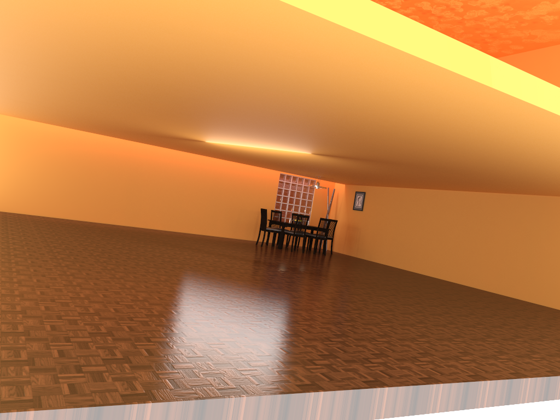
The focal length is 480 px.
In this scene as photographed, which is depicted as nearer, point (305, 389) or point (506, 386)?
point (305, 389)

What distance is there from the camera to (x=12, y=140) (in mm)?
8922

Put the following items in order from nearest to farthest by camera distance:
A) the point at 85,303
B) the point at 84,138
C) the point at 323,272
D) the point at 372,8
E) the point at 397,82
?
the point at 372,8 → the point at 397,82 → the point at 85,303 → the point at 323,272 → the point at 84,138

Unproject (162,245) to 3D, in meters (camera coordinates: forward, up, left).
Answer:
(7.56, -0.55, 1.84)

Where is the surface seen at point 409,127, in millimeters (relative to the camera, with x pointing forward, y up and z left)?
(4190, 716, -1117)

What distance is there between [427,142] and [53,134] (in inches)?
289

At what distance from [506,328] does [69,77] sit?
192 inches

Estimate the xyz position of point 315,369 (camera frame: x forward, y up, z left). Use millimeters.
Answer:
(2664, -876, -197)

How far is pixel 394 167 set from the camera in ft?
23.5

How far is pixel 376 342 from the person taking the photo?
11.4ft

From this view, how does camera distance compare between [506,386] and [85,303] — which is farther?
[85,303]

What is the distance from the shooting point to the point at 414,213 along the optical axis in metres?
10.1

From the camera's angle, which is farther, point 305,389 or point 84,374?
point 305,389

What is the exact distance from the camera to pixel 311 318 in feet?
13.0

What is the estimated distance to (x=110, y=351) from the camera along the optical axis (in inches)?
95.6

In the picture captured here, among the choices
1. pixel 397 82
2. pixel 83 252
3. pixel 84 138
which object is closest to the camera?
pixel 397 82

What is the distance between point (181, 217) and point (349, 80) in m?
8.05

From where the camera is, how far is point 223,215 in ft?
36.5

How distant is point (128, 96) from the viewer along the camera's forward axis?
483 centimetres

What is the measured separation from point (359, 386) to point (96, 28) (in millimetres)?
2483

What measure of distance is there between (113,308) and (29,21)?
73.6 inches

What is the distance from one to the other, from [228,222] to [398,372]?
28.2ft

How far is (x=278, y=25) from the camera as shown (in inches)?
92.5
